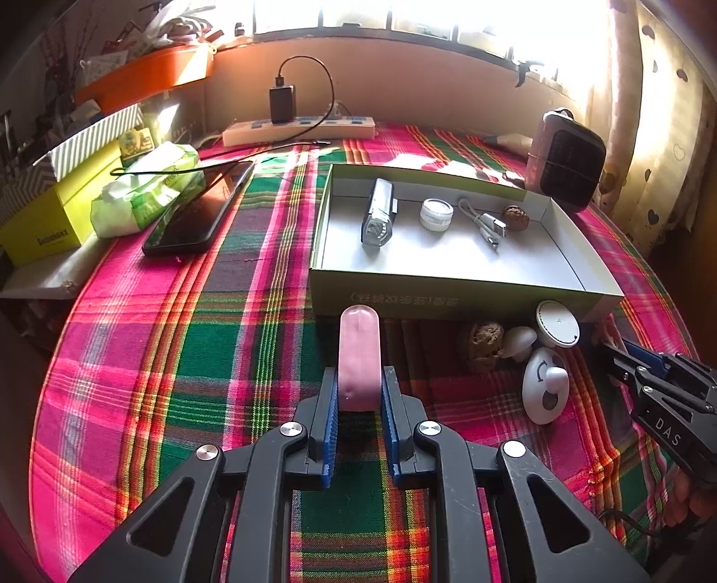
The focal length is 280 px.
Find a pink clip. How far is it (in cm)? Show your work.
Location: (359, 339)
Endpoints: (338, 357), (380, 359)
Size in the image = sqrt((380 - 338)^2 + (359 - 357)^2) = 42 px
Real size: about 1.7 cm
Depth = focal length * real size / size in the image = 280 * 1.7 / 42 = 11.3 cm
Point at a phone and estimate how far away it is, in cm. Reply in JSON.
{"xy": [187, 227], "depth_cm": 20.1}
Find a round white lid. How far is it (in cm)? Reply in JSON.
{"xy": [556, 322], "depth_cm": 13.0}
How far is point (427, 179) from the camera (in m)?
0.23
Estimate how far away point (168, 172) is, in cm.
21.9
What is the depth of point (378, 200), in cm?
19.7
